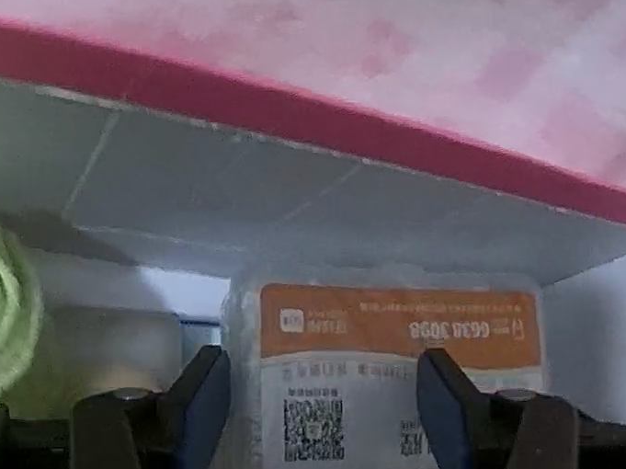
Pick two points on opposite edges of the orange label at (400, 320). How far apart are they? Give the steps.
Physical size ≈ 1.6 cm
Edge pixels: (400, 355), (401, 289)
Apparent size = √((401 − 400)² + (355 − 289)²) = 66 px
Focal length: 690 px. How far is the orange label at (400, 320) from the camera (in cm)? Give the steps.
Distance from the camera = focal length × physical size ÷ apparent size = 690 × 1.6 ÷ 66 = 16.7 cm
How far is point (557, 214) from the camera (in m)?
0.163
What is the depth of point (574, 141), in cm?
17.6
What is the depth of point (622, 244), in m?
0.187
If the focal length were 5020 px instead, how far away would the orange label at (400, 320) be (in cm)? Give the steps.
Distance from the camera = focal length × physical size ÷ apparent size = 5020 × 1.6 ÷ 66 = 121.7 cm
